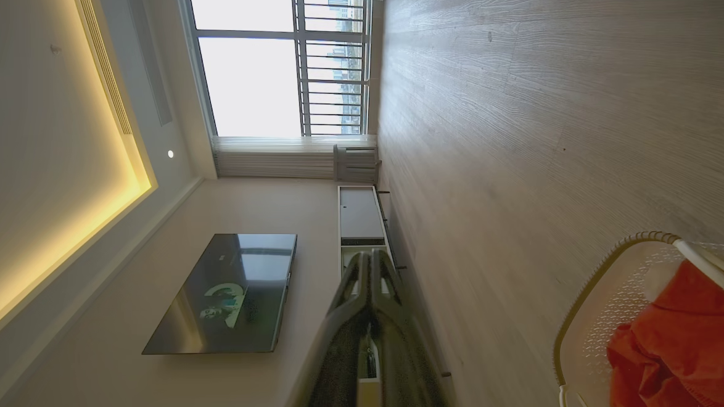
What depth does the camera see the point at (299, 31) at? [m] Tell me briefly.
I'd say 3.54 m.

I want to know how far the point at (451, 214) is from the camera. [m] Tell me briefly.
The depth is 1.39 m.

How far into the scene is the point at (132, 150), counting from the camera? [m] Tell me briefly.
3.08 m, roughly.

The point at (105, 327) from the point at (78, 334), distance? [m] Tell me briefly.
I get 0.17 m.

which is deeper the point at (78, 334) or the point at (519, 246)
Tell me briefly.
The point at (78, 334) is the farther one.

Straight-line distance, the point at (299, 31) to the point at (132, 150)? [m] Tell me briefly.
Close to 2.20 m.

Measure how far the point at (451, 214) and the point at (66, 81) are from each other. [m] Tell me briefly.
Looks like 3.31 m.

